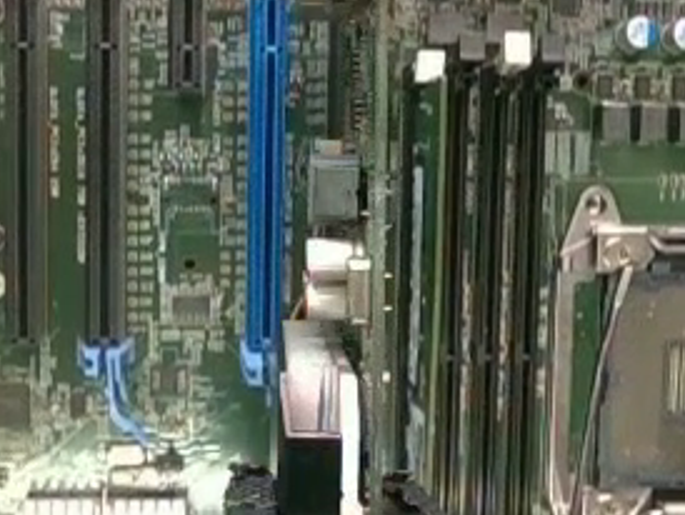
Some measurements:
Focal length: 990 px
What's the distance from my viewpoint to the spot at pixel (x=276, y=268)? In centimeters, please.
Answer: 25.4 cm
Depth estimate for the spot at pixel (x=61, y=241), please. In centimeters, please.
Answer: 25.0 cm
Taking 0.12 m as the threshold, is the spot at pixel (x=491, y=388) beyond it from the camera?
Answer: yes
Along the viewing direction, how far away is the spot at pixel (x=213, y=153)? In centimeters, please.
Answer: 25.3 cm
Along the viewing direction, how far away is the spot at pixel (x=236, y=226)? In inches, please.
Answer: 10.1 in
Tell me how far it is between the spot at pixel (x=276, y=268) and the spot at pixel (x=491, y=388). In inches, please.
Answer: 2.6 in
